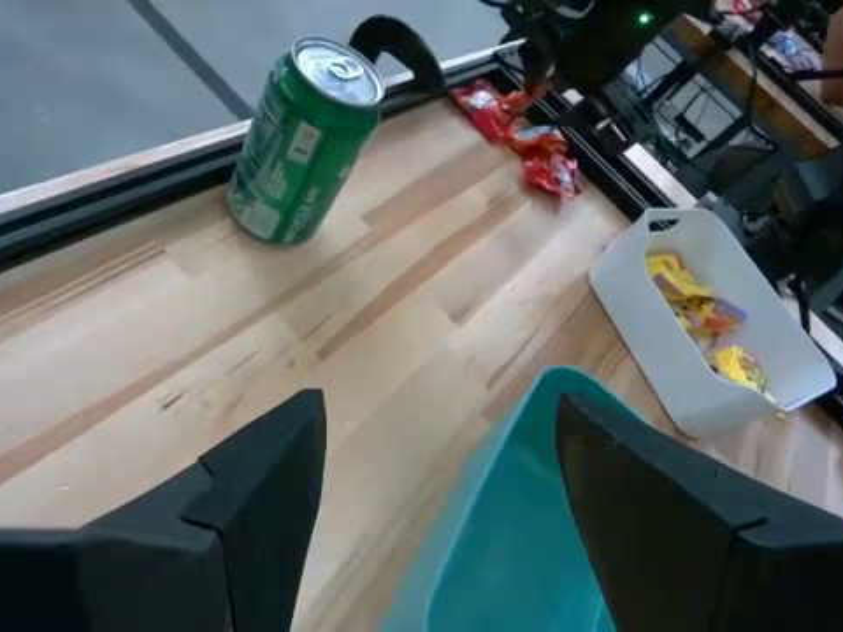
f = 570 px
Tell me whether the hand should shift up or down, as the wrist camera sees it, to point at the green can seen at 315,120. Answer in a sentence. Seen from the hand camera, aiming at the green can seen at 315,120 calls for a shift up.
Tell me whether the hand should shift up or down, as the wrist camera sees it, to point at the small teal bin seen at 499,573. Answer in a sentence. Seen from the hand camera, aiming at the small teal bin seen at 499,573 calls for a shift down.
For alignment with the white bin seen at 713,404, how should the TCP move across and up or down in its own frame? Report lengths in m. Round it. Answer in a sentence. The in-plane displacement from the gripper axis to the white bin seen at 713,404 amounts to 0.24m to the right and 0.16m down.
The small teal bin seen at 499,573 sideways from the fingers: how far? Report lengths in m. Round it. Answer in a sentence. The left/right gap between the gripper fingers and the small teal bin seen at 499,573 measures 0.05m to the right.
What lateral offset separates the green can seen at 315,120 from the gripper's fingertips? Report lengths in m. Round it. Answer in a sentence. Relative to the jaws, the side-to-side position of the green can seen at 315,120 is 0.05m to the left.
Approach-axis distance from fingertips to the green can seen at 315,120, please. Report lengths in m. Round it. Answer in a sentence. Only counting the approach direction, the green can seen at 315,120 is forward of the fingertip plane by 0.22m.
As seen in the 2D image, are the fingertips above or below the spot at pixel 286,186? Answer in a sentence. In the 2D image, the fingertips are below the spot at pixel 286,186.
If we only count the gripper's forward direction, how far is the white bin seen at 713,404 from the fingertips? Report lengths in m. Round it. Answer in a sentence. Along where the gripper points, the separation between its tips and the white bin seen at 713,404 is 0.30m.
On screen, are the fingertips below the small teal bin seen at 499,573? No.
